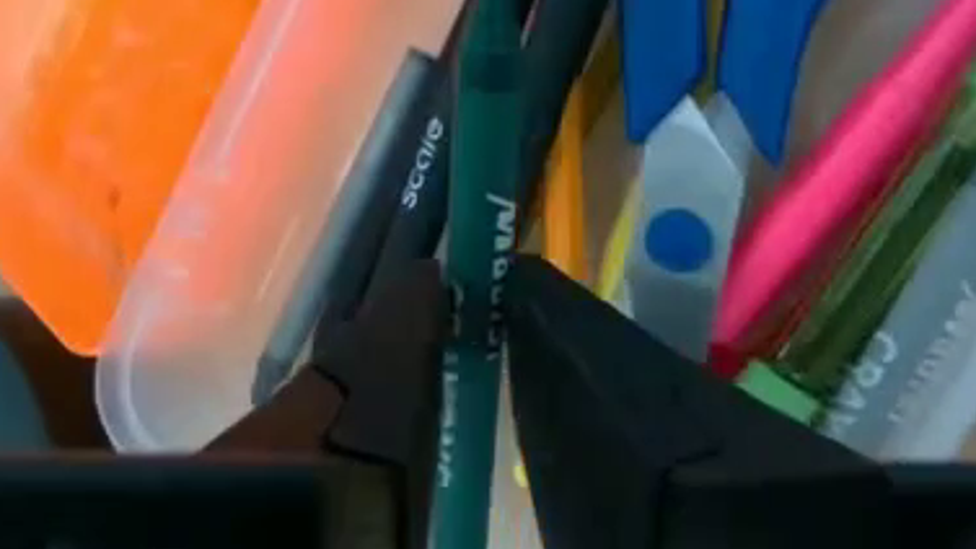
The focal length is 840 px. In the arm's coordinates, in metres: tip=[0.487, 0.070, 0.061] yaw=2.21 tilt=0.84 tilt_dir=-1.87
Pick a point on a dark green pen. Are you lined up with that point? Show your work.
Dark green pen: pixel (480, 353)
Where the gripper would land if it went straight down: (630, 333)
Error right in the picture: about 0.005 m, ignoring height (the point only appears left of the landing spot because of the viewpoint)
Error up in the picture: about -0.007 m
Picture right, in the arm's axes = (cos(yaw), sin(yaw)) = (cos(2.21), sin(2.21)) = (-0.597, 0.803)
Picture up, in the arm's axes = (-sin(yaw), cos(yaw)) = (-0.803, -0.597)
Move = error right * picture right + error up * picture up = 0.005 * (-0.597, 0.803) + (-0.007) * (-0.803, -0.597) = (0.003, 0.008) m
Target = tip + move = (0.487, 0.070) + (0.003, 0.008) = (0.490, 0.078) m
Distance to move = sqrt(0.003^2 + 0.008^2) = 0.009 m
Lined up (within 0.02 m)? 0.009 < 0.02, so yes
